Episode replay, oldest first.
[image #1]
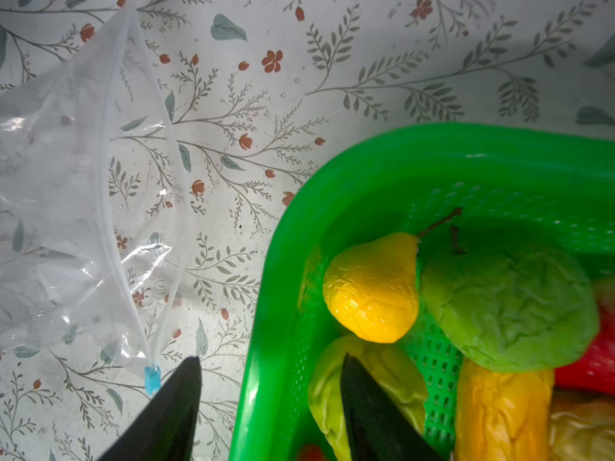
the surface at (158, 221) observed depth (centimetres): 20.9
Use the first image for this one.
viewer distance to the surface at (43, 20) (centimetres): 20.1
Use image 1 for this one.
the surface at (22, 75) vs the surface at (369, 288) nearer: surface at (369, 288)
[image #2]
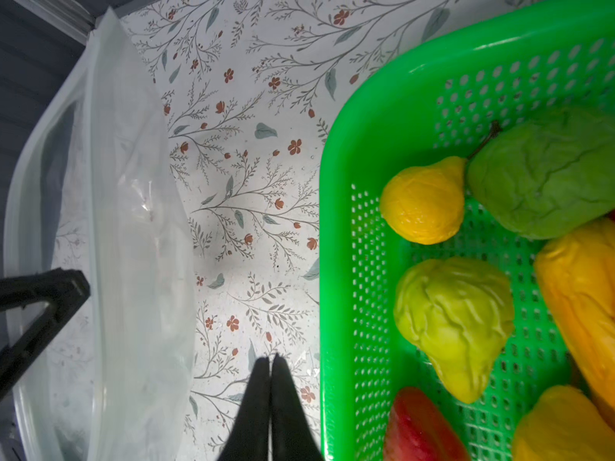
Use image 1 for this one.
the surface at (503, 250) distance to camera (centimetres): 15.0
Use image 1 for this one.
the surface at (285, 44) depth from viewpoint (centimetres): 19.4
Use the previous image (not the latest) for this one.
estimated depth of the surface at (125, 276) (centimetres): 21.5
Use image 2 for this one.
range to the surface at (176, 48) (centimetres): 36.1
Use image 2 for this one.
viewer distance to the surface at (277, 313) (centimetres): 27.5
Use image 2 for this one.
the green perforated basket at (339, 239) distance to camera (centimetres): 16.3
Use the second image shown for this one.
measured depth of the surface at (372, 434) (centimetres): 18.5
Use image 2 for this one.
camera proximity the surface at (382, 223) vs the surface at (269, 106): surface at (382, 223)
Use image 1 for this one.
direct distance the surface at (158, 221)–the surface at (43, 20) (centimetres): 20.6
